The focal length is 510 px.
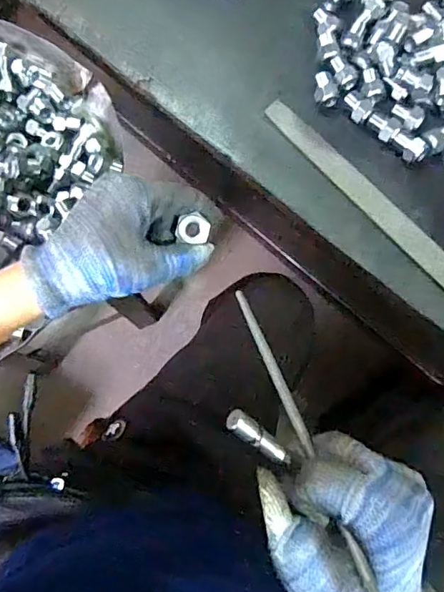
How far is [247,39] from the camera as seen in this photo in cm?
49.3

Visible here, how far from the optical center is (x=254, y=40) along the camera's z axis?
492 mm

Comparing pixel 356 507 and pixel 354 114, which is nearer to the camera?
pixel 356 507

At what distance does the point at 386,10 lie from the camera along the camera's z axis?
18.81 inches

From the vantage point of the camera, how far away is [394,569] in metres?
0.236

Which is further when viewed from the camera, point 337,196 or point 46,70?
point 46,70

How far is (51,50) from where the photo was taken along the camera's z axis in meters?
0.524

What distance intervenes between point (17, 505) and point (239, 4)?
1.703ft

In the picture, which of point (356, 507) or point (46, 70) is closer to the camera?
point (356, 507)

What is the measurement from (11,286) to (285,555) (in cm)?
21.2

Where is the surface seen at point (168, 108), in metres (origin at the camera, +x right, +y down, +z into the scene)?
(-0.052, -0.184, 0.487)

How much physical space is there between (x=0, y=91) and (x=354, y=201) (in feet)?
1.232

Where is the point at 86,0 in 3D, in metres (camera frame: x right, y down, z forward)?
(-0.144, -0.317, 0.530)

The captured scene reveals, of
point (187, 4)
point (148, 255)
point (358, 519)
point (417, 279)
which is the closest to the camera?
point (358, 519)

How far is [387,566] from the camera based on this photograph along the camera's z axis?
23.6 centimetres

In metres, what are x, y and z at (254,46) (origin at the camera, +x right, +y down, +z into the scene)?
(0.032, -0.248, 0.490)

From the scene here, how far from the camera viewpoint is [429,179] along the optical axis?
469mm

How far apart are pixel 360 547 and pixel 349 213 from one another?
11.47 inches

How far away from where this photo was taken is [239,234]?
3.478ft

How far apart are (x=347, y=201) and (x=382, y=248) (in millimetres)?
52

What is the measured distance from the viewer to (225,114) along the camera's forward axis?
482mm

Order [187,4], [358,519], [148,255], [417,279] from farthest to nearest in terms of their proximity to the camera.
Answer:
[187,4]
[417,279]
[148,255]
[358,519]

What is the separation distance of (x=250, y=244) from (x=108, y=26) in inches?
23.38
